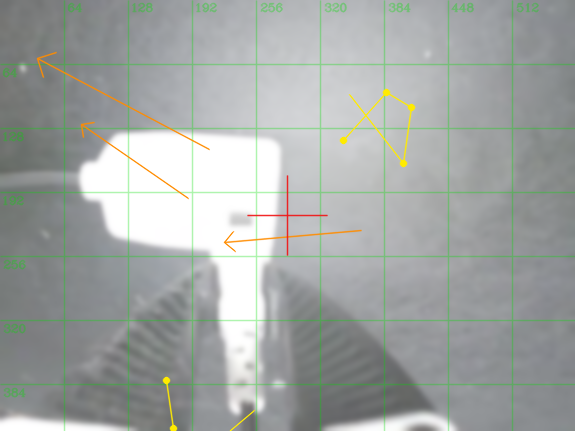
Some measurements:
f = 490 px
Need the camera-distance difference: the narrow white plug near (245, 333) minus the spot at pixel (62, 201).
Depth difference is -3.1 centimetres.
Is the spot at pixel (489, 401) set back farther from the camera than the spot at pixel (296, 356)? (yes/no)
Yes
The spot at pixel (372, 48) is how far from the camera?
Somewhere near 12.0 centimetres.
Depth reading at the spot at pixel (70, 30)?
The depth is 11.8 centimetres.
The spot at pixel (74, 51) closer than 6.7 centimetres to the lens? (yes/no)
No
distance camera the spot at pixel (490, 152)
The depth is 13.7 centimetres.
